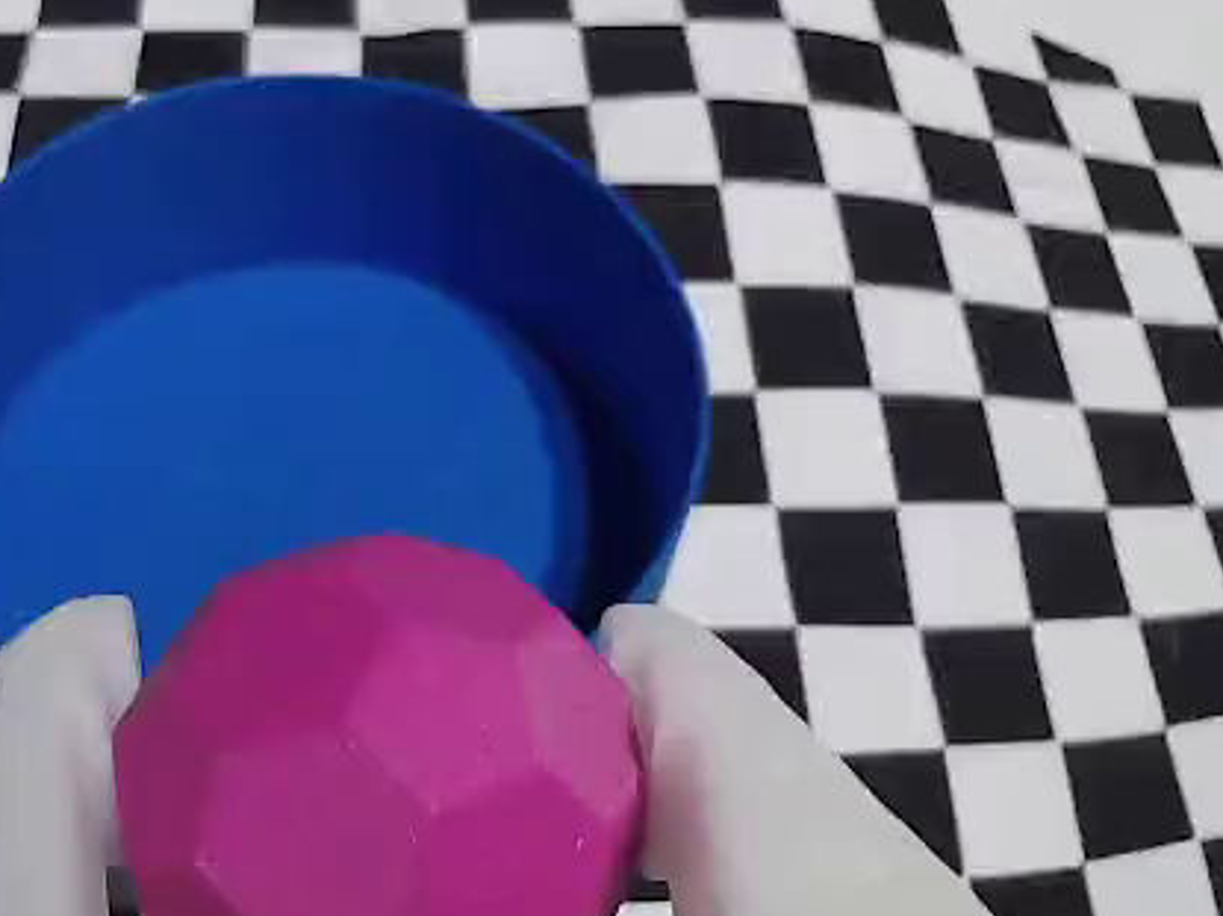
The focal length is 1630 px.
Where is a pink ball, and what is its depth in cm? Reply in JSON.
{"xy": [381, 823], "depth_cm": 9.2}
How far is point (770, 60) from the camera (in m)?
0.29
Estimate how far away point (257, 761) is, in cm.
9.4
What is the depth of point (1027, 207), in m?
0.28
